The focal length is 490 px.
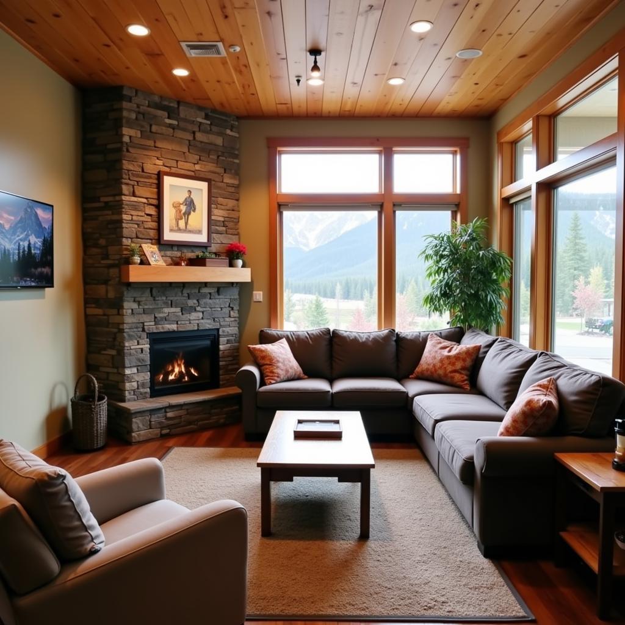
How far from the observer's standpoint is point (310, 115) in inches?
205

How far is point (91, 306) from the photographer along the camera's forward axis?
14.8 ft

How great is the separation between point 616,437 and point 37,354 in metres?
3.85

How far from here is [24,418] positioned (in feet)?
12.0

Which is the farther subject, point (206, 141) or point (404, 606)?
point (206, 141)

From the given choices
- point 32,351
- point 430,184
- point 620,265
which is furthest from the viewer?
point 430,184

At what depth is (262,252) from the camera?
210 inches

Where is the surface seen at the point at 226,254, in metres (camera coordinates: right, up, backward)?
(-0.90, 0.61, -5.14)

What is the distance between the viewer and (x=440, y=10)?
305 centimetres

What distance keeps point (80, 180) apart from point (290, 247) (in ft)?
7.15

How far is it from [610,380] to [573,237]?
66.5 inches

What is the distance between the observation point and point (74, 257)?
436 cm

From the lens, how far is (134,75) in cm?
407

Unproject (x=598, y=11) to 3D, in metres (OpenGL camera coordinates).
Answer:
(1.82, 1.92, -3.13)

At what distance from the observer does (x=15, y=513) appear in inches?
53.9

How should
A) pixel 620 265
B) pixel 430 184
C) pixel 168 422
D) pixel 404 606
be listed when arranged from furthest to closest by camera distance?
pixel 430 184 > pixel 168 422 > pixel 620 265 > pixel 404 606

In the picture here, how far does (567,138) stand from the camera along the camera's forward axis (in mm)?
3875

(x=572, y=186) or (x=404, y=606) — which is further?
(x=572, y=186)

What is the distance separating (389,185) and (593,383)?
3.36m

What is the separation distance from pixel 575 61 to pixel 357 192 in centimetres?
237

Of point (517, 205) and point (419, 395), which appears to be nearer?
point (419, 395)

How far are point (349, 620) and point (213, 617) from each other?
60 centimetres

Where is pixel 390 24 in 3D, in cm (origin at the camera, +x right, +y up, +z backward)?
(52, 190, -324)
